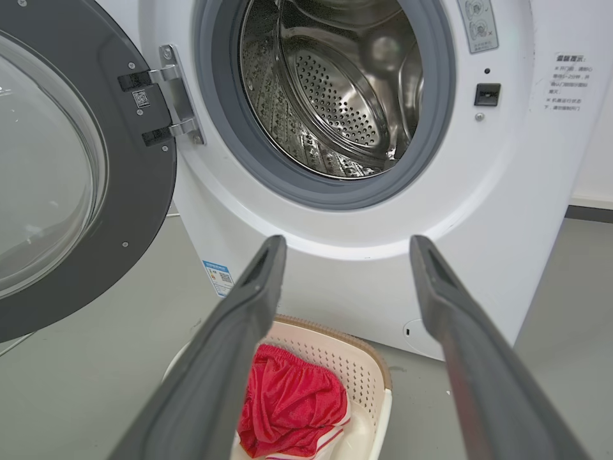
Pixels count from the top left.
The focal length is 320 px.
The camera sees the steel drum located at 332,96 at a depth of 0.769 metres.
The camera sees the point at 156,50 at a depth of 0.463 metres.
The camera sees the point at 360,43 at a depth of 0.678 metres.
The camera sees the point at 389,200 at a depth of 0.431 metres.
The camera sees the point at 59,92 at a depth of 0.383 metres.
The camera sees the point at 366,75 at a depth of 0.706 metres.
